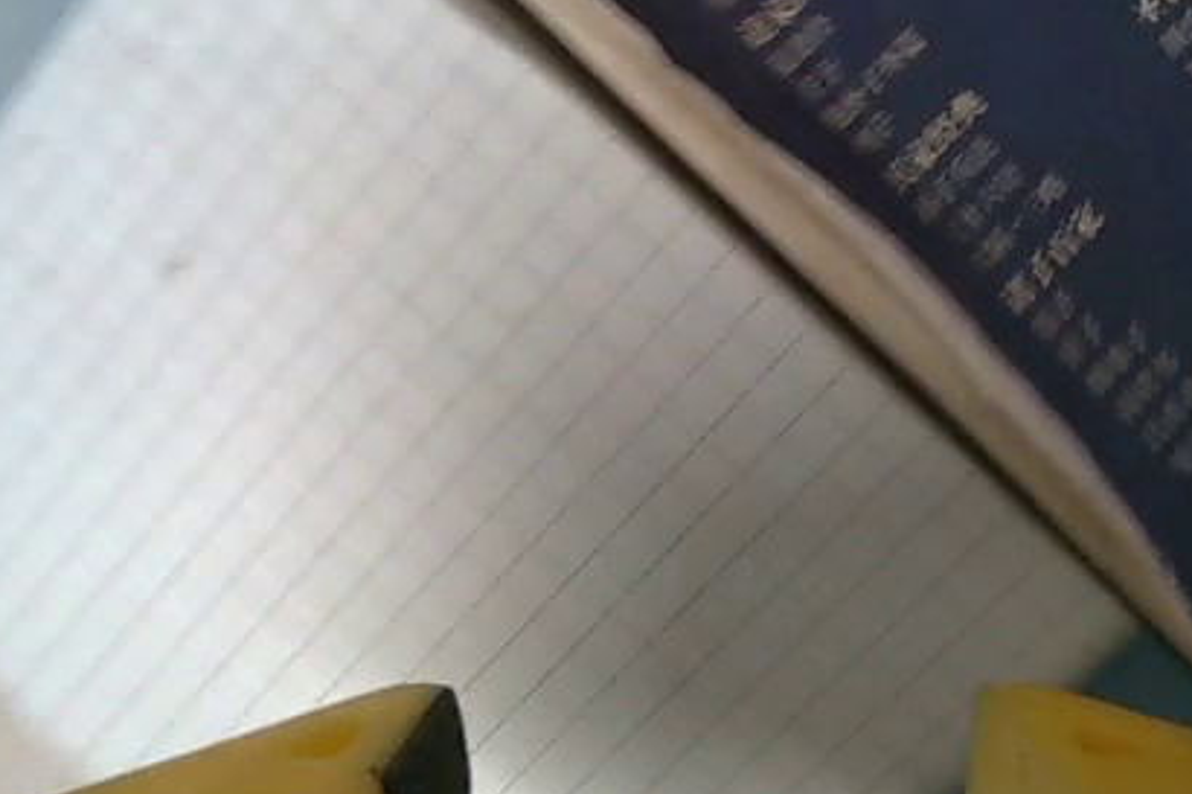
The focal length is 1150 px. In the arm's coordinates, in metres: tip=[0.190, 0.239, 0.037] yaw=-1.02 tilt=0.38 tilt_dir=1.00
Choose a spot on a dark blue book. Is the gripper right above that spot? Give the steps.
Dark blue book: at (1176, 36)
Spot straight below the gripper: (743, 665)
Offset right in the picture ≈ 0.036 m
Offset up in the picture ≈ 0.057 m
Picture right, in the arm's axes = (cos(yaw), sin(yaw)) = (cos(-1.02), sin(-1.02)) = (0.523, -0.852)
Picture up, in the arm's axes = (-sin(yaw), cos(yaw)) = (0.852, 0.523)
Move = offset right × picture right + offset up × picture up = 0.036 × (0.523, -0.852) + 0.057 × (0.852, 0.523) = (0.067, -0.001) m
Goal = tip + move = (0.190, 0.239) + (0.067, -0.001) = (0.257, 0.238) m
Length of the move = √(0.067² + (-0.001)²) = 0.067 m
Lined up (within 0.02 m)? 0.067 ≥ 0.02, so no
